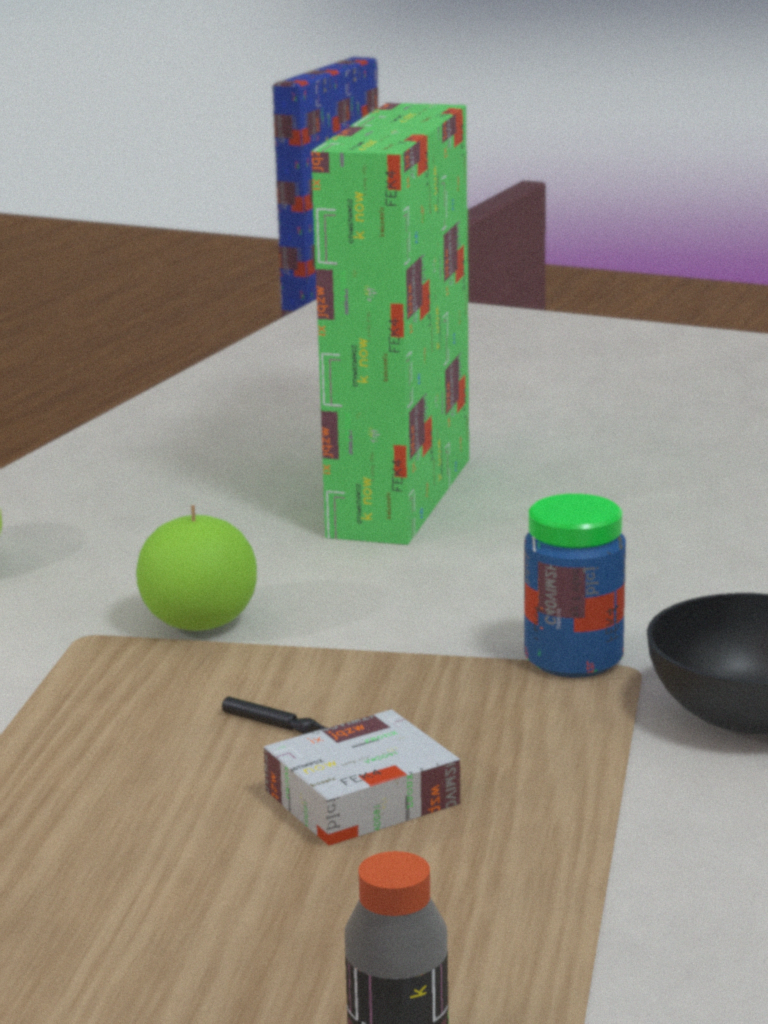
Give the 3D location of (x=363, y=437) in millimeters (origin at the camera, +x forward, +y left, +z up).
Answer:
(1443, 14, 52)

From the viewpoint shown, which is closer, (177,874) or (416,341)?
(177,874)

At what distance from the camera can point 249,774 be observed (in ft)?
3.775

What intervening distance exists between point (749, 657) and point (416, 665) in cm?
20.1

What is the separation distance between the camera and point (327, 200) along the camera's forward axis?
1.388 meters

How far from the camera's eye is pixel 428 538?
147.5cm

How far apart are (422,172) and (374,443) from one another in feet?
0.618

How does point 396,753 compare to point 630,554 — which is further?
point 630,554

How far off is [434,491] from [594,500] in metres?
0.284

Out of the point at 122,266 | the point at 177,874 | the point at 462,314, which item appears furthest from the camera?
the point at 122,266

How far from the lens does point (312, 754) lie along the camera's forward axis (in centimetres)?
111.1

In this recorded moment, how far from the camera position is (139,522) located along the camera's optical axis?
151.7 cm

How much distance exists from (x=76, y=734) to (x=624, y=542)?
34.2 cm

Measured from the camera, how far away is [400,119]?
1475 millimetres

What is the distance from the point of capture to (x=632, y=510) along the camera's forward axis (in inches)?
59.71

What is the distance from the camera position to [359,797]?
1.076 m

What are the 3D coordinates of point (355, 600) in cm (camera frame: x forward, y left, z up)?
(137.5, 1.9, -5.8)

